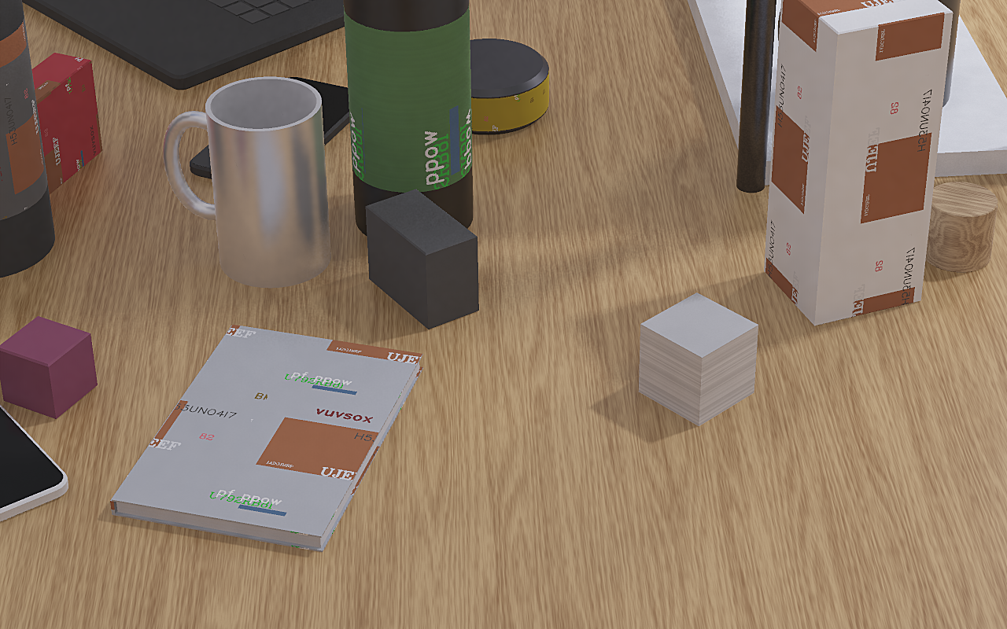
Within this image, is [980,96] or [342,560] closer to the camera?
[342,560]

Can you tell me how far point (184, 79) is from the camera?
1.578 m

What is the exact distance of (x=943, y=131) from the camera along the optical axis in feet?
4.875

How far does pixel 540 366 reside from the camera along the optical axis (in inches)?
50.90

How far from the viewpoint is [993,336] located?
1315mm

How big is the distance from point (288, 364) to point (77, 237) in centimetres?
21.7

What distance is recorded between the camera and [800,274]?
1.327 metres

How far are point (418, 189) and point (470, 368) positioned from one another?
0.144m

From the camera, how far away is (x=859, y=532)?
3.817 feet

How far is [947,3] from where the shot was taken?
1464 mm

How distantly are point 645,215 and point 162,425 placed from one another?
36.6 cm

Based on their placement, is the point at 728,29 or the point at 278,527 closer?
the point at 278,527

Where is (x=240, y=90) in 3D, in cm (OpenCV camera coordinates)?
(-16.0, -13.6, 136.0)

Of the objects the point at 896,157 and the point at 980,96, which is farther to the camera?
the point at 980,96

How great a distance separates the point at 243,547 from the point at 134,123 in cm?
47.8

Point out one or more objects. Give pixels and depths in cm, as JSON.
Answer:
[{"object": "book", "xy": [271, 438], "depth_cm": 122.0}]

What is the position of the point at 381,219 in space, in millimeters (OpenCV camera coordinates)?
(-73, -57, 1331)

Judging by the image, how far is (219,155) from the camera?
1.328 metres
